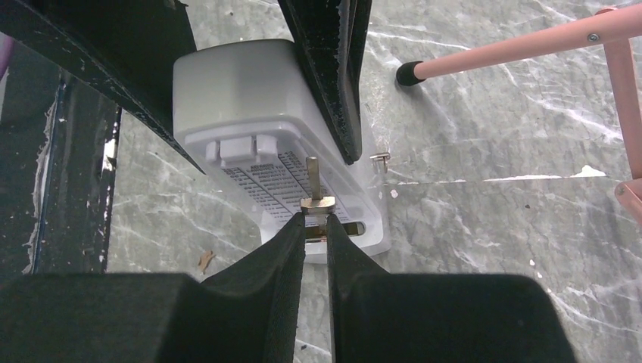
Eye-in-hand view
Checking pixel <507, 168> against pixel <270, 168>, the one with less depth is pixel <270, 168>.
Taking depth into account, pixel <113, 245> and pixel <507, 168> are 35.0 cm apart.
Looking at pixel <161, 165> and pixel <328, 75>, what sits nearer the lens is pixel <328, 75>.
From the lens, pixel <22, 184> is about 30.3 cm away.
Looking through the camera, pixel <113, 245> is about 29.1 cm away.
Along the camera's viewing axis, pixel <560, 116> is 28.1 cm out.
